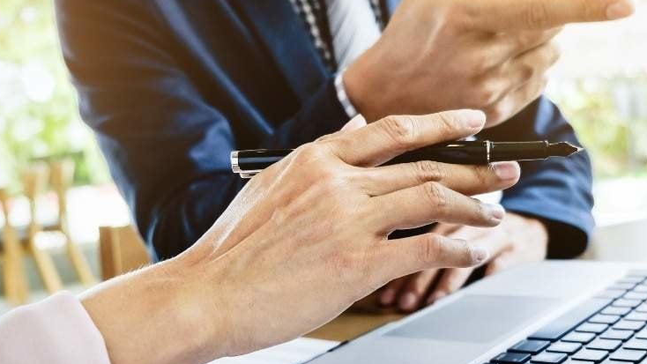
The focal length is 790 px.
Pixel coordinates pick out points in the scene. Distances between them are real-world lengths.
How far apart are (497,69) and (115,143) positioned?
444mm

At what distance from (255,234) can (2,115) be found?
11.7 ft

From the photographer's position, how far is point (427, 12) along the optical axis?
695mm

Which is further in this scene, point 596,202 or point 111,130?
point 596,202

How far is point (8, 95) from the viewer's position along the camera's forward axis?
3.35 m

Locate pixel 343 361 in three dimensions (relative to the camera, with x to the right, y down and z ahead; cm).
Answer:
(1, 11, 49)

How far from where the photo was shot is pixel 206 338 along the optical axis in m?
0.39

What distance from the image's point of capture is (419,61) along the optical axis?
0.72 meters

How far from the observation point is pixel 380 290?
0.77m

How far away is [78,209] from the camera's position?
371 centimetres

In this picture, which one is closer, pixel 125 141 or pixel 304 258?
pixel 304 258

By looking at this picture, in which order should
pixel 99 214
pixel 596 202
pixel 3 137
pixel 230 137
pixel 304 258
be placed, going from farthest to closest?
pixel 3 137
pixel 99 214
pixel 596 202
pixel 230 137
pixel 304 258

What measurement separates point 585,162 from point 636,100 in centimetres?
223

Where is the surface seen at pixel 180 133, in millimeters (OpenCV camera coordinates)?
(-155, -53, 874)

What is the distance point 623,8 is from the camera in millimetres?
531

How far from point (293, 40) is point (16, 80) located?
1.90m

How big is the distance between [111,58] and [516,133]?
1.64 feet

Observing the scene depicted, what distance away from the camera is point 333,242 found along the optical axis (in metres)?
0.42

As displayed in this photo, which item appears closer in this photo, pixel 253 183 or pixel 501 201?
pixel 253 183

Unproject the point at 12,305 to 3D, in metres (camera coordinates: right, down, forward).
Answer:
(-1.37, 0.55, 3.59)

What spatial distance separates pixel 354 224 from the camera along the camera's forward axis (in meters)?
0.42

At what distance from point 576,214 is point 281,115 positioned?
38cm

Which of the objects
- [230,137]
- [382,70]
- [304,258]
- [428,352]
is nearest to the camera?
[304,258]
